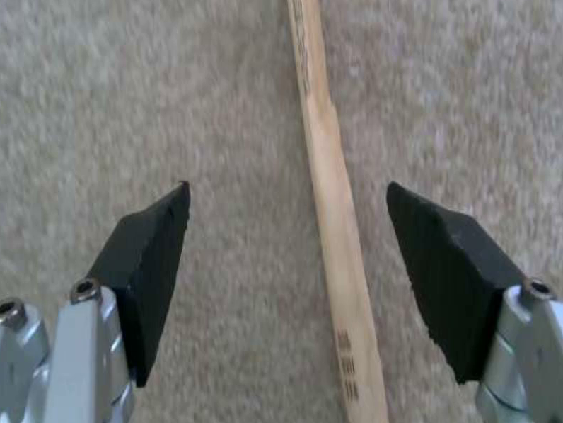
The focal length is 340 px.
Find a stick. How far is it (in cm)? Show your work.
Location: (343, 261)
Endpoints: (314, 195), (350, 190)
Size in the image = √((350 − 314)² + (195 − 190)²) = 36 px
Actual size ≈ 1.7 cm
Depth = focal length × actual size / size in the image = 340 × 1.7 / 36 = 16.1 cm
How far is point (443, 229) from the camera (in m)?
0.098
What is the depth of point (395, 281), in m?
0.162
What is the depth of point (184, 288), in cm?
15.9
